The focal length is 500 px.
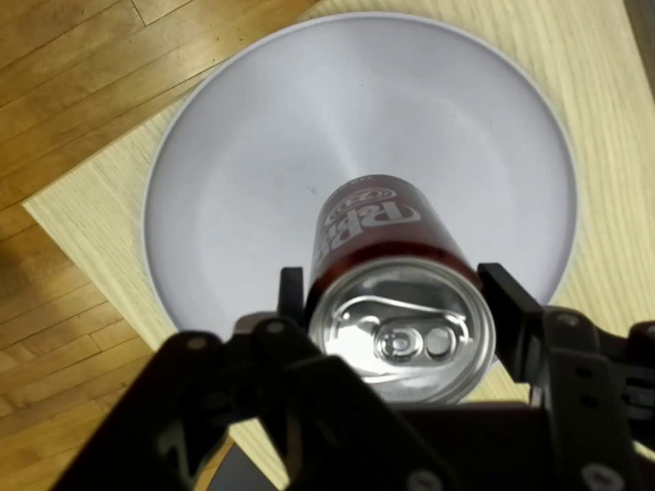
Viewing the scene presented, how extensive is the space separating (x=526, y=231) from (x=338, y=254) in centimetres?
21.0

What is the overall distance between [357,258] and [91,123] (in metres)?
1.003

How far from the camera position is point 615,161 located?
310 millimetres

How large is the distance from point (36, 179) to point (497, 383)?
1013mm

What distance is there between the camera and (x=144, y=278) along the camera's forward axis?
12.84 inches

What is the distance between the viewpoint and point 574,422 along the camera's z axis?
0.082m

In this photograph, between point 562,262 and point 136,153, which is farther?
point 562,262

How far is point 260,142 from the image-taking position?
0.288 m

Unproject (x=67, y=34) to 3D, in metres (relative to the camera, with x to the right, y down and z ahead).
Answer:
(-0.492, -0.399, 0.910)

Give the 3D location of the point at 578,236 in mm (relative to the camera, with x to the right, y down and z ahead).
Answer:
(161, -6, 330)

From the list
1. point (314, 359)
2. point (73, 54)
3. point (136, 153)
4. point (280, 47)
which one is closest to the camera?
point (314, 359)

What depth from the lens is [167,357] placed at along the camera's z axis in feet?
0.355

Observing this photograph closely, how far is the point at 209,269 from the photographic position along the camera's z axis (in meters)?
0.321

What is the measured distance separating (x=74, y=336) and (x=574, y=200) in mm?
1201

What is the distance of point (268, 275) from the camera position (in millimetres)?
325

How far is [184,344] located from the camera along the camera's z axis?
0.113m

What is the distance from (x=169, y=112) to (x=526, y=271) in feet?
0.799

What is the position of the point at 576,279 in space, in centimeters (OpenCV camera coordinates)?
(16.7, 2.3, 34.4)

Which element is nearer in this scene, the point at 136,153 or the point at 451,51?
the point at 451,51

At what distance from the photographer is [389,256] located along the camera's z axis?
0.457 feet

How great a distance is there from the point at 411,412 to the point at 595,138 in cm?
27.0

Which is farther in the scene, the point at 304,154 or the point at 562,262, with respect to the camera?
the point at 562,262

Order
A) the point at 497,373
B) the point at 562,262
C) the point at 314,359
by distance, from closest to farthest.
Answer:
the point at 314,359 → the point at 562,262 → the point at 497,373
